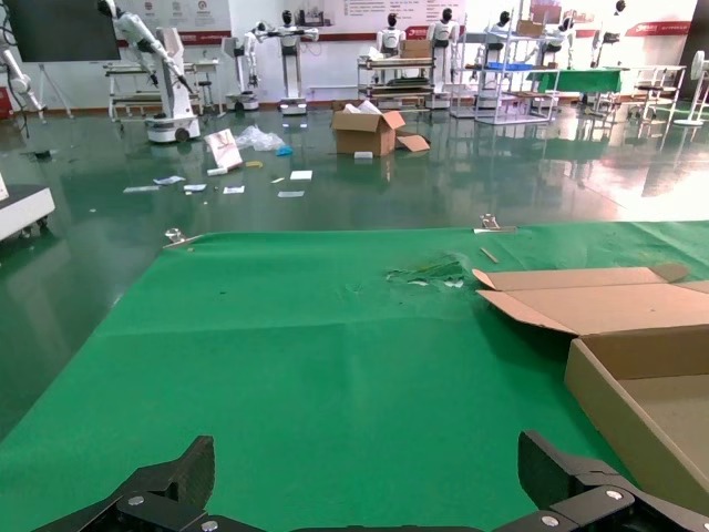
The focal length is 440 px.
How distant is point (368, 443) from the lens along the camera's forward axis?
358mm

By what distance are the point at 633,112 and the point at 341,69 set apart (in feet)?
12.093

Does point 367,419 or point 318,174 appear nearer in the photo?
point 367,419

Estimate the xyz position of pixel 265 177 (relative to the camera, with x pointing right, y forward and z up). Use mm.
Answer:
(-720, 3635, 718)

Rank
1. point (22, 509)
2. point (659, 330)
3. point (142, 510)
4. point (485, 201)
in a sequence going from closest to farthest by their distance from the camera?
point (142, 510), point (22, 509), point (659, 330), point (485, 201)

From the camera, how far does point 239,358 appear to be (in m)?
0.462

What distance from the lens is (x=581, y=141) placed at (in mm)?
4363

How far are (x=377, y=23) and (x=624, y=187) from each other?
11.569 feet

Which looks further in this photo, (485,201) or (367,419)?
(485,201)

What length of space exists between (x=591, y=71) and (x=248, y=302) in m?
5.581

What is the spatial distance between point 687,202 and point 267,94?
4.790 m

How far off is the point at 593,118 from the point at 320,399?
5.997 m

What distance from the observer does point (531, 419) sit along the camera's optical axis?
0.374 m

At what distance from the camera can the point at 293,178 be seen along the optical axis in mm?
3578

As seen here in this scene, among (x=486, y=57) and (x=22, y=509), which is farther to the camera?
(x=486, y=57)

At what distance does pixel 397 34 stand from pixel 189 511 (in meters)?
5.505

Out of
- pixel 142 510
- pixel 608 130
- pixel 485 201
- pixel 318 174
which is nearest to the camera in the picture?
pixel 142 510

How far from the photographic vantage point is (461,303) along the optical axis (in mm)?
553

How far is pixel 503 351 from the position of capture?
0.460 metres

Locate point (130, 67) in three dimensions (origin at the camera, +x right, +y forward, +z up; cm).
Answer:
(-263.3, 511.9, 234.0)

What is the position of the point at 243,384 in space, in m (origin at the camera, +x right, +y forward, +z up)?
(-0.106, 0.426, -0.118)

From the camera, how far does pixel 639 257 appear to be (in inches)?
26.69

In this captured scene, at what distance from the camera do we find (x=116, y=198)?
3.195 meters
